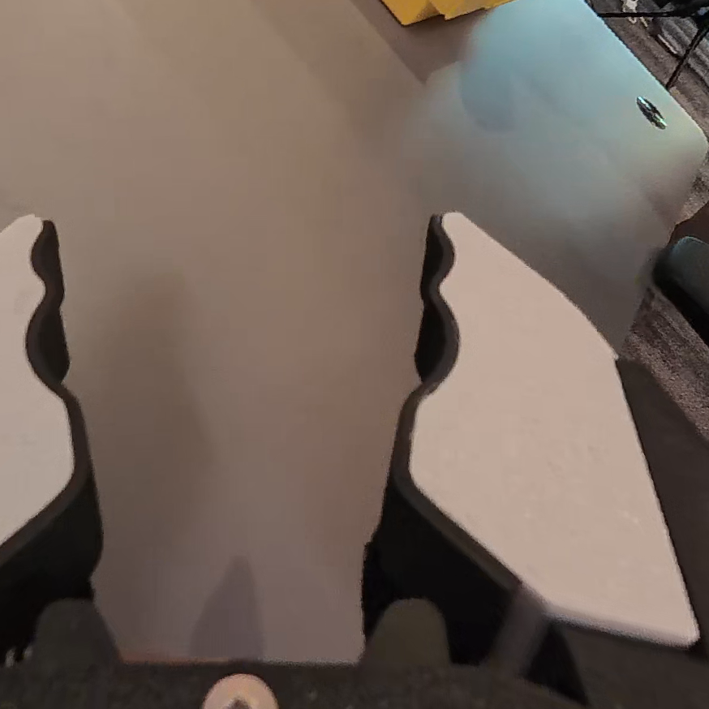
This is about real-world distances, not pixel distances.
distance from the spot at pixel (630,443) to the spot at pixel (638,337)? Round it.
190 cm
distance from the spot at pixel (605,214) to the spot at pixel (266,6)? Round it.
26 cm
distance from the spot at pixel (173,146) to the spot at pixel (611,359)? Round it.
21 cm
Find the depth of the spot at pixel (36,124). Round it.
21 cm
